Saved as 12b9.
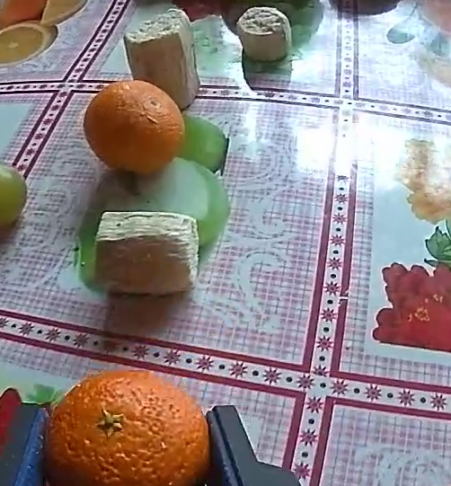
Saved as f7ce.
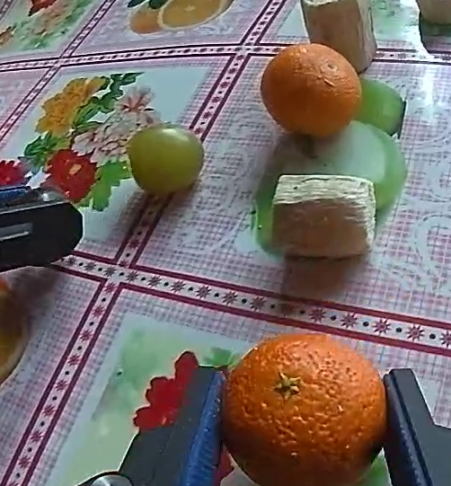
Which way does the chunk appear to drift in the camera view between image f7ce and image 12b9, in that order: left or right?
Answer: left
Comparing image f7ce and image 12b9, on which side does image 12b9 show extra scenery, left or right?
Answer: right
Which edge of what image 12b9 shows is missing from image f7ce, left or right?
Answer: right
